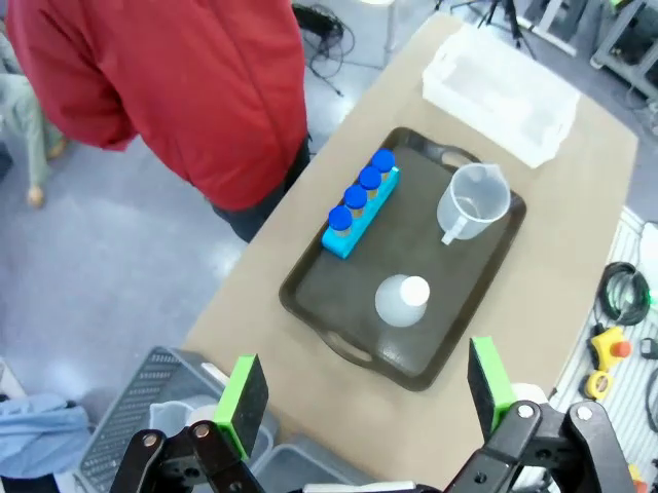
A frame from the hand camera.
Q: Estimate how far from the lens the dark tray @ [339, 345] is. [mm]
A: 589 mm
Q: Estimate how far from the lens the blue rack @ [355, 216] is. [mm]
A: 574 mm
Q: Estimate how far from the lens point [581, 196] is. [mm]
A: 636 mm
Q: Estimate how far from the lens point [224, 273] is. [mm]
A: 1558 mm
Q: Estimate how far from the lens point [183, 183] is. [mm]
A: 1678 mm
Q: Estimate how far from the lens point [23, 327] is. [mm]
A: 1534 mm
